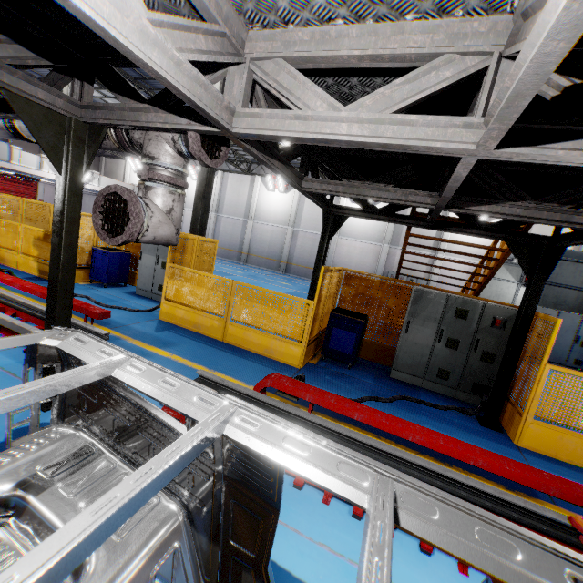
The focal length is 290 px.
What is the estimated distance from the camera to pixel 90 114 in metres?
3.19

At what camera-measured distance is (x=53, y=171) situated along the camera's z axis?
22.0m

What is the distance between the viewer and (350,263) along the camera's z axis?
2380 cm

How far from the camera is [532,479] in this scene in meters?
3.17

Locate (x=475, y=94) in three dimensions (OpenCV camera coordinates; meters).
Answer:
(1.62, -1.74, 2.58)

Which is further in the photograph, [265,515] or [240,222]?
[240,222]

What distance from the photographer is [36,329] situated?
4.76m

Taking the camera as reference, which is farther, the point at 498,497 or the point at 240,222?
the point at 240,222

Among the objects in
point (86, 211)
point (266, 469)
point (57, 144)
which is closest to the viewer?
point (266, 469)

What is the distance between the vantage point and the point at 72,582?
1.26 meters

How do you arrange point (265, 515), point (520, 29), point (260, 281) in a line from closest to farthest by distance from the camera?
1. point (265, 515)
2. point (520, 29)
3. point (260, 281)

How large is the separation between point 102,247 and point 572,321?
1704cm

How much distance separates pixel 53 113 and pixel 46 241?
7.91 metres

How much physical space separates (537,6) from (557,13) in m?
0.63

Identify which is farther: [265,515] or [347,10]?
[347,10]

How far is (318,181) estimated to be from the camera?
4402 mm

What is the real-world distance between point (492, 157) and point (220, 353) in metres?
5.59

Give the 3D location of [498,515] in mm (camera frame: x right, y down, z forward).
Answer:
(2184, 2357, 3072)

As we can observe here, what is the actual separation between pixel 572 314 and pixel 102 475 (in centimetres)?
1478

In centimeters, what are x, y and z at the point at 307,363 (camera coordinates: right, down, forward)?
(37, 165, 671)

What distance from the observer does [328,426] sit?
374cm

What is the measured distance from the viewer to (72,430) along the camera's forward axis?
183cm

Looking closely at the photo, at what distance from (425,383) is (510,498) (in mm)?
3578
